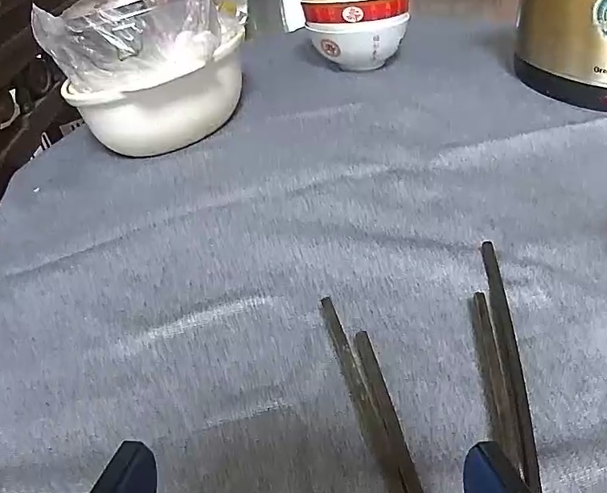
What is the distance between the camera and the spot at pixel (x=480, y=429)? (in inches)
About 8 inches.
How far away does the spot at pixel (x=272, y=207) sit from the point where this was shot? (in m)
I'd say 0.35 meters.
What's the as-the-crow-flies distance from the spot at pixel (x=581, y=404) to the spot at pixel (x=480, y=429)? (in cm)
About 5 centimeters apart.
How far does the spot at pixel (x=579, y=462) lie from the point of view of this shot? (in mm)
Estimated at 179 millimeters.
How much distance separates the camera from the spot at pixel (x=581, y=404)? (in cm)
About 20 centimeters from the camera.
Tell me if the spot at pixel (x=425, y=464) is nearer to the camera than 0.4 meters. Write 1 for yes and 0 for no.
1
